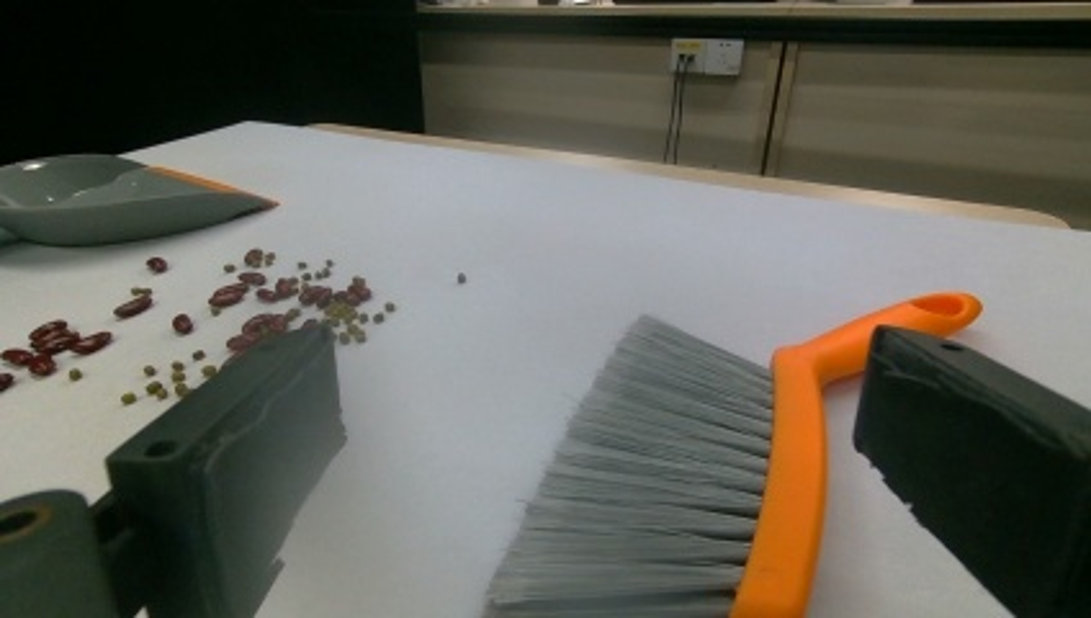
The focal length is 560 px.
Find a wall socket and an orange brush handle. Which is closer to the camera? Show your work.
Wall socket: at (714, 52), depth ≈ 136.0 cm
Orange brush handle: at (816, 361), depth ≈ 21.1 cm
Depths: 21.1 < 136.0
Closer to the camera: orange brush handle
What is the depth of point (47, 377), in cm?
23.7
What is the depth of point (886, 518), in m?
0.165
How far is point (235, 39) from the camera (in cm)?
119.7
